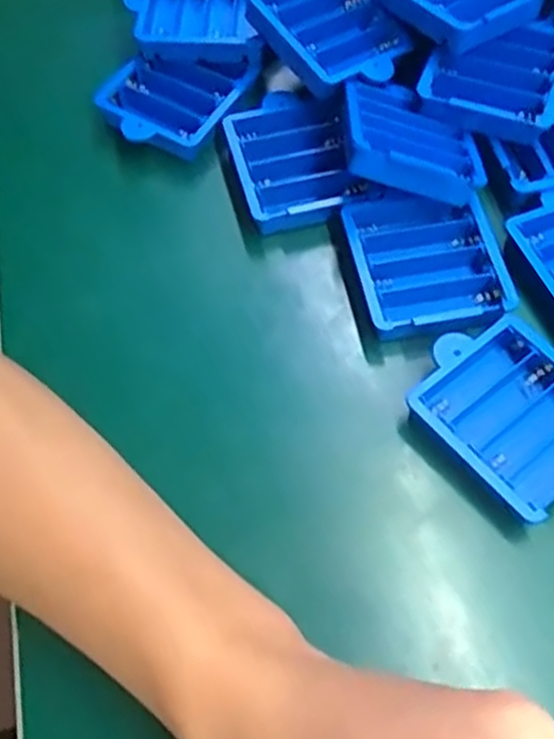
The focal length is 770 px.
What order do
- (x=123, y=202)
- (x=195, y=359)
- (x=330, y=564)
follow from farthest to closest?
(x=123, y=202)
(x=195, y=359)
(x=330, y=564)

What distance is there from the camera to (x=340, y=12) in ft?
1.28

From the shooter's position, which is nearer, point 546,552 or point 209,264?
point 546,552

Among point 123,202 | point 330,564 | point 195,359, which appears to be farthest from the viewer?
point 123,202

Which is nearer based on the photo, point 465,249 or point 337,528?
point 337,528

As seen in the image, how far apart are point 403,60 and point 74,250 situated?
187 mm

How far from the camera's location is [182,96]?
39.9 centimetres

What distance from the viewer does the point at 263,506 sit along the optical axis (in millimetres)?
308

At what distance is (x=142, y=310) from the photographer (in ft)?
1.12

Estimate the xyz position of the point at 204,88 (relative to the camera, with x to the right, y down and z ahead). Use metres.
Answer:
(-0.038, -0.146, 0.400)

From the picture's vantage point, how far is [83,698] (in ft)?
0.85

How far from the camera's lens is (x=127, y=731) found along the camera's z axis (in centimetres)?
25.5

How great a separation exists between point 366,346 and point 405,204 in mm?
70

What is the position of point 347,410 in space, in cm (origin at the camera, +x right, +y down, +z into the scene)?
(3.0, 1.8, 34.1)

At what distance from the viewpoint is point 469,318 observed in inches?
13.38

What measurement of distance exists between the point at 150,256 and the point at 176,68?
0.373ft

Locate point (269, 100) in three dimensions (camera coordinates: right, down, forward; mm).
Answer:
(-4, -135, 388)

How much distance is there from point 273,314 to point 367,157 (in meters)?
0.08

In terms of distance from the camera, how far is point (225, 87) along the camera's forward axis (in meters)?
0.39

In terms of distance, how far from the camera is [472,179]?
34.3cm

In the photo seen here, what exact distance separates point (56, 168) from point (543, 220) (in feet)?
0.77

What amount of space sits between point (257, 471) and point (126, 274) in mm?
109
